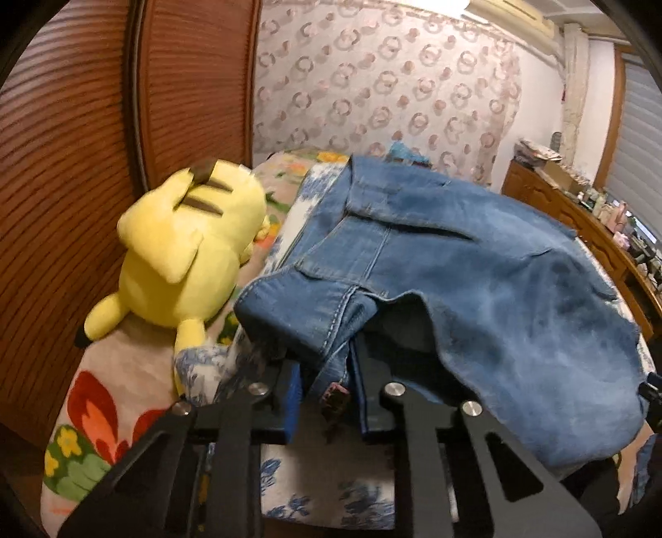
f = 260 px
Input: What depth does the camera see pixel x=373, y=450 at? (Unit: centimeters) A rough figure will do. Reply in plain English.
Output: Measured from the camera, pixel x=373, y=450 is 10 centimetres away.
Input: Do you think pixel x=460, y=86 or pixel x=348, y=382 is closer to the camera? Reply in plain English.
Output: Between pixel x=460, y=86 and pixel x=348, y=382, the one closer to the camera is pixel x=348, y=382.
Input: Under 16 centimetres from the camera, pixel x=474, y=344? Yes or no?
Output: Yes
